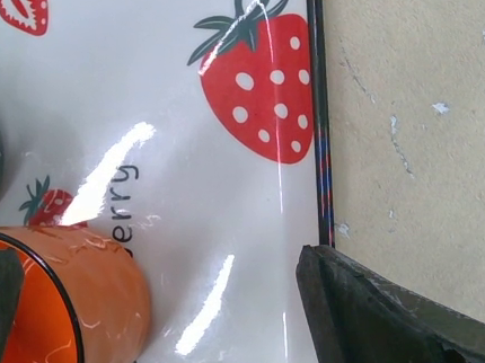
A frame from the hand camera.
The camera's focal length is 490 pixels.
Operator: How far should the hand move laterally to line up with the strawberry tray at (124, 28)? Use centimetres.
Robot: Left 2.4 centimetres.
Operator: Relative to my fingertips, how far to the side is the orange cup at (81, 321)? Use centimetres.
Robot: Left 2.8 centimetres.
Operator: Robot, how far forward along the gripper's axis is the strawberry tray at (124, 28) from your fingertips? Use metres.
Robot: 0.146 metres.
